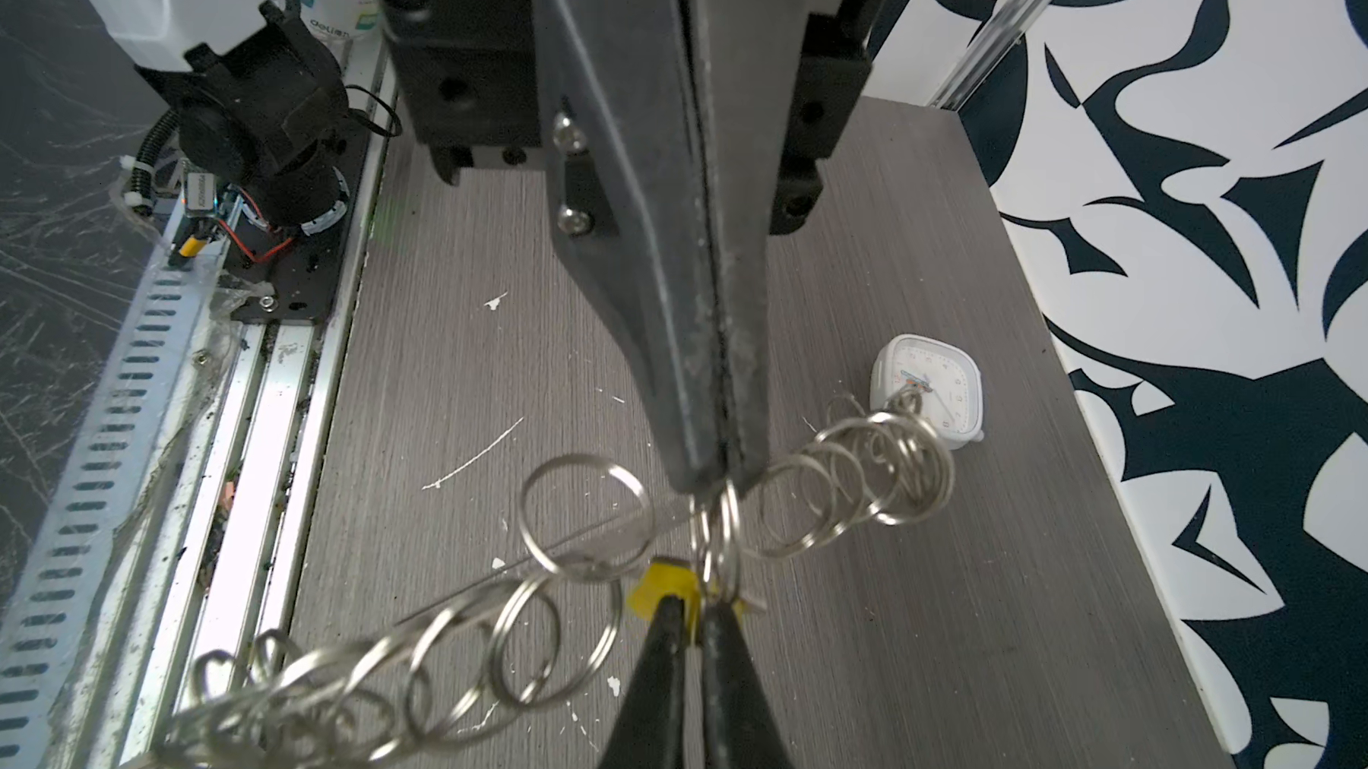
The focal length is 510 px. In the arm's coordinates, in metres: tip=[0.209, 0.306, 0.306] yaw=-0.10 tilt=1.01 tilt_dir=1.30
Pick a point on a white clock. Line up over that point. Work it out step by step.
White clock: pixel (919, 362)
Spot straight below the gripper: (690, 619)
Offset right in the picture ≈ 0.289 m
Offset up in the picture ≈ 0.206 m
Picture right, in the arm's axes = (cos(yaw), sin(yaw)) = (cos(-0.10), sin(-0.10)) = (0.995, -0.100)
Picture up, in the arm's axes = (-sin(yaw), cos(yaw)) = (0.100, 0.995)
Move = offset right × picture right + offset up × picture up = 0.289 × (0.995, -0.100) + 0.206 × (0.100, 0.995) = (0.308, 0.176) m
New position = tip + move = (0.209, 0.306) + (0.308, 0.176) = (0.517, 0.482) m
Distance to move = √(0.308² + 0.176²) = 0.355 m
Already lined up (within 0.02 m)? 0.355 ≥ 0.02, so no
